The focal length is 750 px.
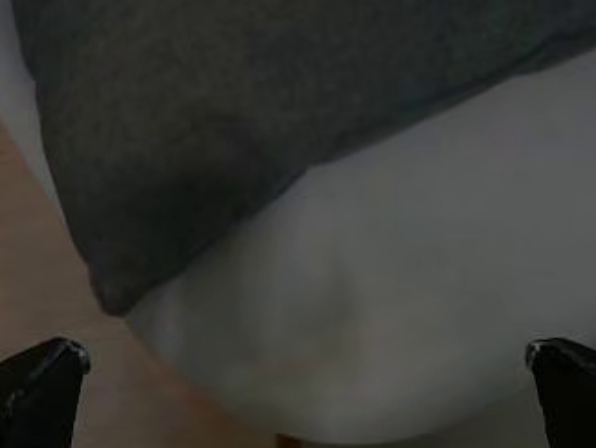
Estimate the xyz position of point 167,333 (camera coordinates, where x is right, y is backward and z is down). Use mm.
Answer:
(-60, -335, 50)

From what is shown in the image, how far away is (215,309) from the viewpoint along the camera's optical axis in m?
0.340

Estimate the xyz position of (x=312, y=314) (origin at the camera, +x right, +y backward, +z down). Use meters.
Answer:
(0.006, -0.346, 0.043)

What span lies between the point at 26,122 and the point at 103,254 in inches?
3.32

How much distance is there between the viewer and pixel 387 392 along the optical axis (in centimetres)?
34.8

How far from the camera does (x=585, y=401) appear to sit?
0.097 m

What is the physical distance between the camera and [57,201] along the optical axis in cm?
30.9

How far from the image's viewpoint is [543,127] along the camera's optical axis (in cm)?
37.2

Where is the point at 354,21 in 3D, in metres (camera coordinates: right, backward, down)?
(0.021, -0.292, -0.077)

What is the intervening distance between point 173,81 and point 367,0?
8.1 cm

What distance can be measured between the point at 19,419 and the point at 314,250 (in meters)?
0.275

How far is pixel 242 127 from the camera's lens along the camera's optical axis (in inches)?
11.42

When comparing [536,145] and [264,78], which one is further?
[536,145]

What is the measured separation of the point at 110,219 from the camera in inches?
11.51

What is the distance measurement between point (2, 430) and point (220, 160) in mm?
220

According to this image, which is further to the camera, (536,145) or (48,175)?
(536,145)

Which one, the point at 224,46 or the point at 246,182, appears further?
the point at 246,182

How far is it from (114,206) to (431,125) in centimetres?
16.5

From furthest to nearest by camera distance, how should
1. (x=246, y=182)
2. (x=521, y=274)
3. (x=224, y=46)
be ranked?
(x=521, y=274)
(x=246, y=182)
(x=224, y=46)

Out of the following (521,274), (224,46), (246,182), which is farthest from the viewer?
(521,274)

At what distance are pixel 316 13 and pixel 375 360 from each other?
0.521 feet

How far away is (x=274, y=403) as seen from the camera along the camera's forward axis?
0.337 m

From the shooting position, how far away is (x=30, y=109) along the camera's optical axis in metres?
0.335
